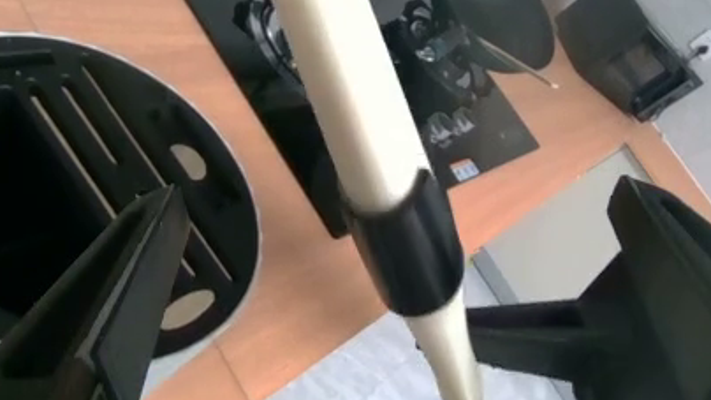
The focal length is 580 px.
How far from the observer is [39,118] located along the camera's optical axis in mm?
204

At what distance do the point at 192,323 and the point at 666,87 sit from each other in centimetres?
155.7

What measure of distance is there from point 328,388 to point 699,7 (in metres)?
1.44

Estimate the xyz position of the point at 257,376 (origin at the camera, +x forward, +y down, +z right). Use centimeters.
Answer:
(44.2, 13.8, -7.7)

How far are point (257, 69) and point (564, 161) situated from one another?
2.460ft

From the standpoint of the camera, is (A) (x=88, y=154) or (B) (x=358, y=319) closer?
(A) (x=88, y=154)

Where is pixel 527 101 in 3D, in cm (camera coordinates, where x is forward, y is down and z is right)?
(119.3, -20.7, 35.9)

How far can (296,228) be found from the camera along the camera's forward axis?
56.8 cm

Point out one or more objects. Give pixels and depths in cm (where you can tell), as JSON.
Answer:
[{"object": "black stovetop", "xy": [296, 131], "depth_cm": 65.4}, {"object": "handle", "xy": [403, 254]}]

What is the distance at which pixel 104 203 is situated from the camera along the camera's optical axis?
207 mm

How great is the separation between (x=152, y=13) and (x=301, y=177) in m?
0.22

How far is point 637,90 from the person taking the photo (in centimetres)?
148.8

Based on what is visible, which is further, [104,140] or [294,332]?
[294,332]

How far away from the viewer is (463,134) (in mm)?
926

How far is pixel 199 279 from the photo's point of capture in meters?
0.22

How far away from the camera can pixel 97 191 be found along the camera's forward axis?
208 mm

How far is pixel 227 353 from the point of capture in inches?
17.04

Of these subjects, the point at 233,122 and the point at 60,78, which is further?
the point at 233,122
